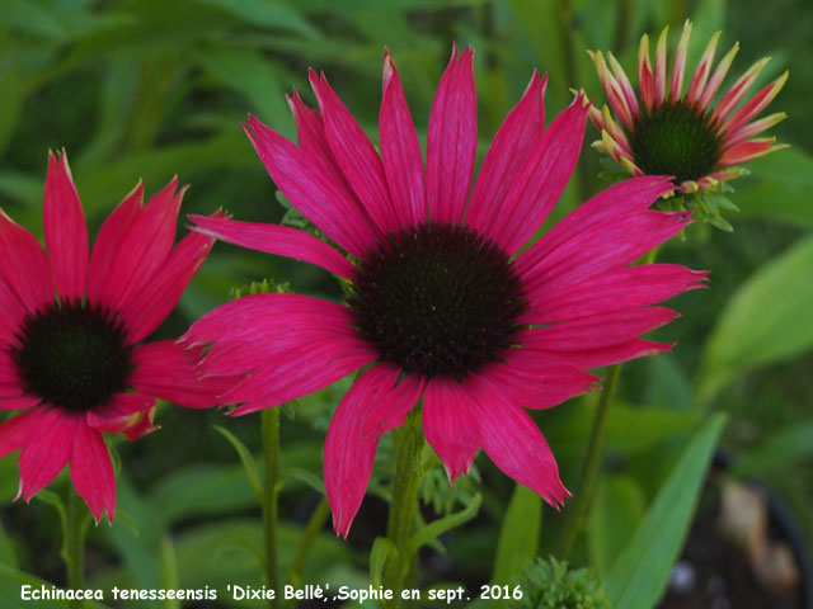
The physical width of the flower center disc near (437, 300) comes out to 2.8 cm.
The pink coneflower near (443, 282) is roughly 8.1 cm across.
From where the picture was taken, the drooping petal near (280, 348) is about 23.9 cm away.
